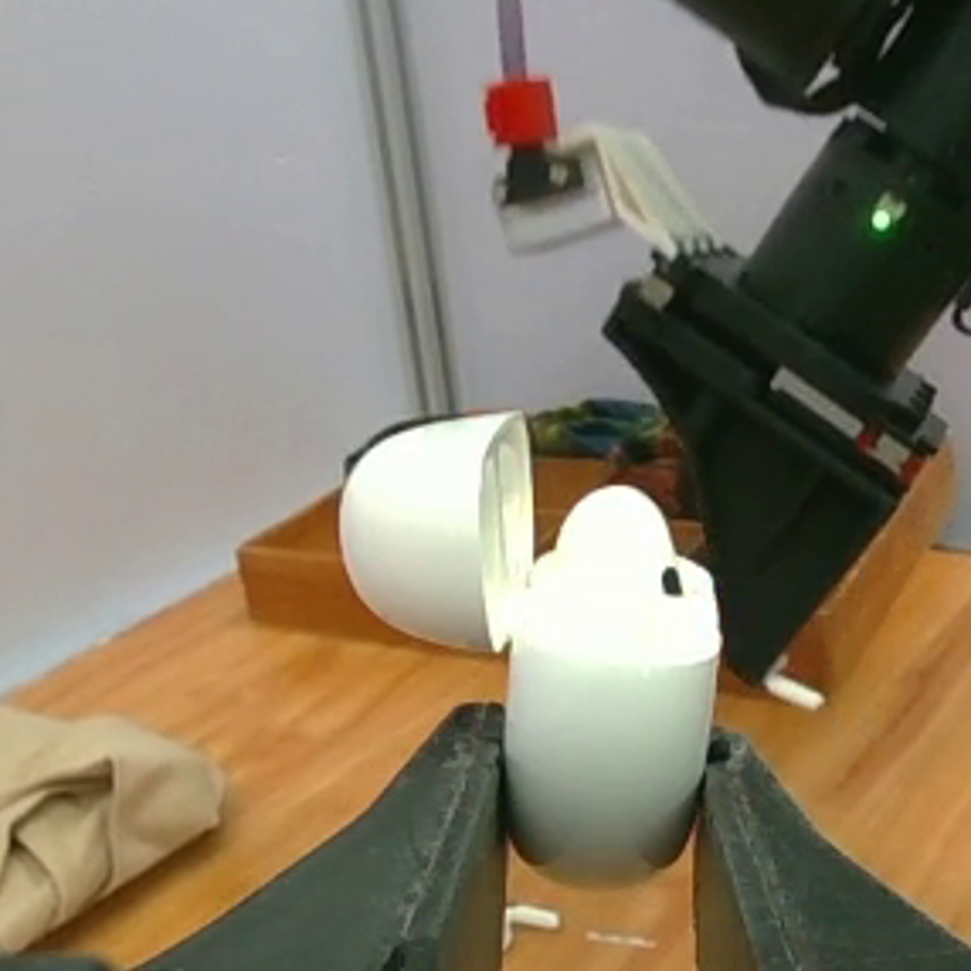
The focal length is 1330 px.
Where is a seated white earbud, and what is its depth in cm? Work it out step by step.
Location: (612, 629)
Edges: (435, 426), (688, 833)
Size in the image = sqrt((688 - 435)^2 + (833 - 426)^2) = 479 px
Actual size: about 4.7 cm
Distance from the camera = focal length * actual size / size in the image = 1330 * 4.7 / 479 = 13.1 cm
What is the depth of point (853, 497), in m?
0.385
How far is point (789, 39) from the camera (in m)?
0.350
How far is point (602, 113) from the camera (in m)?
0.886
